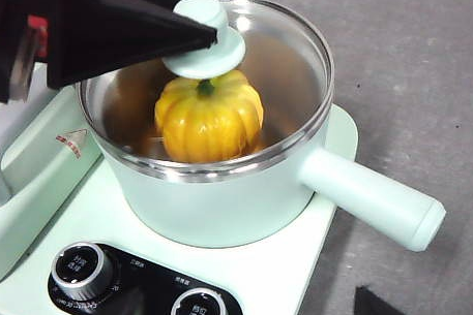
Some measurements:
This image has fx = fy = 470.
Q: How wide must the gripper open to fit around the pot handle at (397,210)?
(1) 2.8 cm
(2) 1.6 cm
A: 1
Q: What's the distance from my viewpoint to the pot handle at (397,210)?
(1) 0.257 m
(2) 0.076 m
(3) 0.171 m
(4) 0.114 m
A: 1
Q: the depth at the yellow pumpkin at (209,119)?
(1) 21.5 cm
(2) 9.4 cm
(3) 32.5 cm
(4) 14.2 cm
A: 3
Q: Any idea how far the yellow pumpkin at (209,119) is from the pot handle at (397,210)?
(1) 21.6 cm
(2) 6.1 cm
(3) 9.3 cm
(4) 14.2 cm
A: 4
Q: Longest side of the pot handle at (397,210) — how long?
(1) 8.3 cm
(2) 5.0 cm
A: 1
